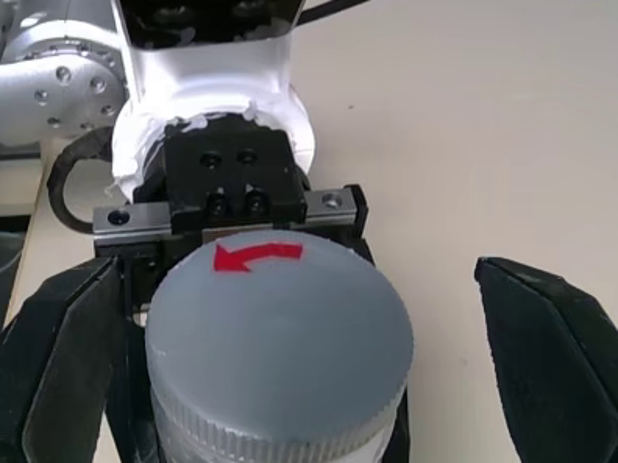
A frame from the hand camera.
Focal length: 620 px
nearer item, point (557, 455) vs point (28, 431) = Point (28, 431).
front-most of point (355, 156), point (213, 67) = Point (213, 67).
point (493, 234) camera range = 40 cm.
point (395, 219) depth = 41 cm.
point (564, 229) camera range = 41 cm.
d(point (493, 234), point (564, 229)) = 5 cm.
